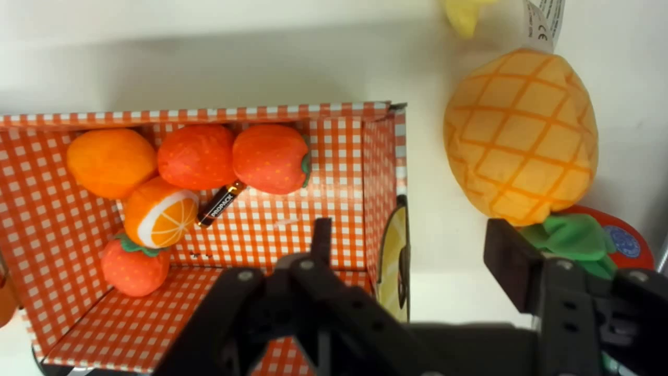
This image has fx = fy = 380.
Checking: how far is the spot at pixel column 360, row 155 from my camera right now? Report lengths in centimeters. Roughly is fine. Just the number. 29
Check which of the spot at pixel column 173, row 272 and the spot at pixel column 549, row 163 is farther from the camera. spot at pixel column 173, row 272
Please report the distance between the lens and the spot at pixel column 319, row 246. Report lengths in centimeters. Roughly is fine. Just the number. 14
Kindly provide the distance between the spot at pixel column 173, row 272 and the spot at pixel column 549, row 163. Report lengths in centimeters. Roughly is fine. Just the number. 31
Less than 60cm from the camera: is that where the spot at pixel column 460, row 248 is? Answer yes or no. Yes.
